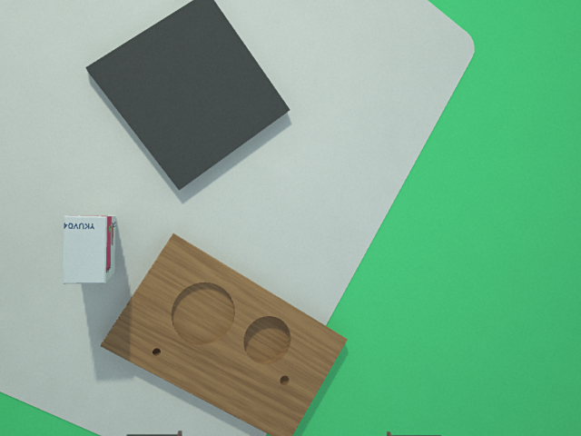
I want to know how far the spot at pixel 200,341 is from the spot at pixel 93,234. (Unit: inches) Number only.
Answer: 4.4
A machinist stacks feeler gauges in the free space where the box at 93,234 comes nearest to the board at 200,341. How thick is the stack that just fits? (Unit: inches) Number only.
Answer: 0.7
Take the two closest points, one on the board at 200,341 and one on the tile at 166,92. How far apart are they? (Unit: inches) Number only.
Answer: 1.2
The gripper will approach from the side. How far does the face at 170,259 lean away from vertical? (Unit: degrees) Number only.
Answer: 90
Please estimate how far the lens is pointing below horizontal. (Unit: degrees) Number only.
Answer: 75
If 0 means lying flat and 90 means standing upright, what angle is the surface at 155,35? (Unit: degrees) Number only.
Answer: 0
